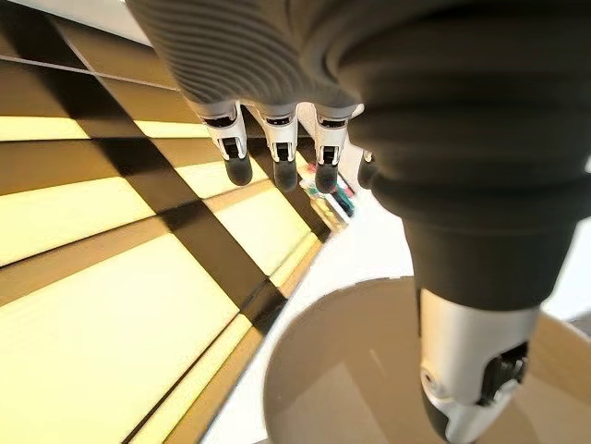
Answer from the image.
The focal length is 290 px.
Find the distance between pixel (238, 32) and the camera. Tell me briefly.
It's 66 mm away.

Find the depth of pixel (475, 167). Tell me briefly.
It's about 51 mm away.

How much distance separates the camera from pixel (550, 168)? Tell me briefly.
48 mm.

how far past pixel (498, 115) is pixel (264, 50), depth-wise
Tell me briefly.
Something like 24 mm.

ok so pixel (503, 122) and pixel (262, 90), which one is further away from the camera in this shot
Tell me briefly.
Probably pixel (262, 90).

